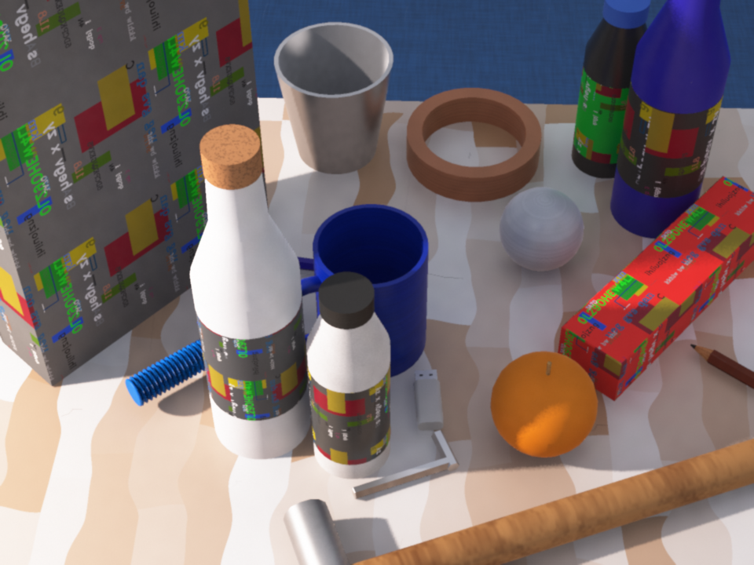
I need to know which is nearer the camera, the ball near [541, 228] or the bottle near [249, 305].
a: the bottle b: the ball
a: the bottle
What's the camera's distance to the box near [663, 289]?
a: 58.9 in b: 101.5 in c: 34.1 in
c: 34.1 in
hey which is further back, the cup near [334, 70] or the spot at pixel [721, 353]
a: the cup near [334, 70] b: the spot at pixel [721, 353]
a: the cup near [334, 70]
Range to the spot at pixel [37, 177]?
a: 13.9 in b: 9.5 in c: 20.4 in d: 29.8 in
d: 29.8 in
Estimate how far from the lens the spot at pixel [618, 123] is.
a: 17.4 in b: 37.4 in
b: 37.4 in
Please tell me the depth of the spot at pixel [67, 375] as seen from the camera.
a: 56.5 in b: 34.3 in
b: 34.3 in
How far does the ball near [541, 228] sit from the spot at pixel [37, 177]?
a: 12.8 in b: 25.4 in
a: 12.8 in
